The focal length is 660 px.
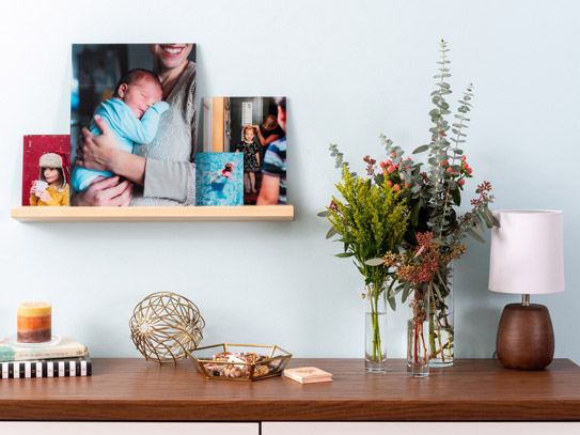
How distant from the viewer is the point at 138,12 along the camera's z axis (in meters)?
2.04

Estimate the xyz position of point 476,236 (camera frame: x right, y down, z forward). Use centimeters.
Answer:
(52, 5, 182)

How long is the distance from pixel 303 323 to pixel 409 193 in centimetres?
54

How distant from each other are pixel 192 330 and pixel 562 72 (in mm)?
1389

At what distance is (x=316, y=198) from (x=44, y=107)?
89 cm

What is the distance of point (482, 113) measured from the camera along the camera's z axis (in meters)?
2.04

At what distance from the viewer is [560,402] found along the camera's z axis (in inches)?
61.0

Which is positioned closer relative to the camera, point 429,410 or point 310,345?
point 429,410

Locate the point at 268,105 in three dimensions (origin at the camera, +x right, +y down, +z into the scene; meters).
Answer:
(-0.07, -0.34, 2.02)

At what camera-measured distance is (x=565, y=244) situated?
2.04 m

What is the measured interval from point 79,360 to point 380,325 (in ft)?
2.74

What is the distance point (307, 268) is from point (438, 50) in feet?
2.59

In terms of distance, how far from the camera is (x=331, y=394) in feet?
5.26

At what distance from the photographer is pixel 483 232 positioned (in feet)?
6.43

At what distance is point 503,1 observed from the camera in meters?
2.03

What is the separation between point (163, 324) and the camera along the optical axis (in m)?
1.91

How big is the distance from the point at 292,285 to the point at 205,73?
0.71 meters

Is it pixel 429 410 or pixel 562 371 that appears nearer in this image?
pixel 429 410

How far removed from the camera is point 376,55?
6.67 ft

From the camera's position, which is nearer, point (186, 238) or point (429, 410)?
point (429, 410)

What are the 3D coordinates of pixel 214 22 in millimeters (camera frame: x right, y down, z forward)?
(-235, -602, 2035)
